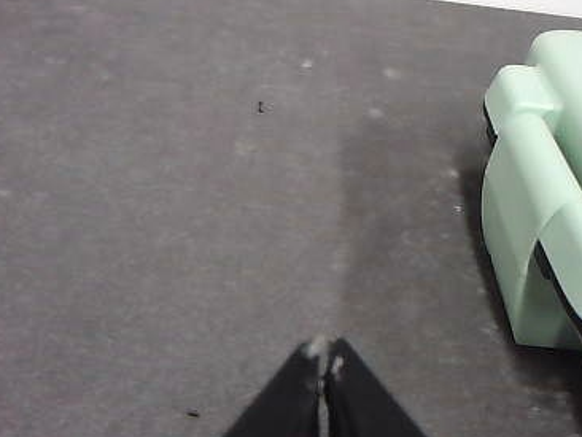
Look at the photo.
far object the spot at pixel [229, 393] vs the spot at pixel [86, 239]: the spot at pixel [86, 239]
nearer to lens (the spot at pixel [420, 21] / the spot at pixel [350, 156]): the spot at pixel [350, 156]
range to the spot at pixel [5, 166]: 372 mm
the spot at pixel [161, 23] depth estimate: 558 mm
the spot at pixel [423, 127] depth value: 459 mm
d(the spot at pixel [5, 166], the spot at pixel [86, 239]): 75 mm
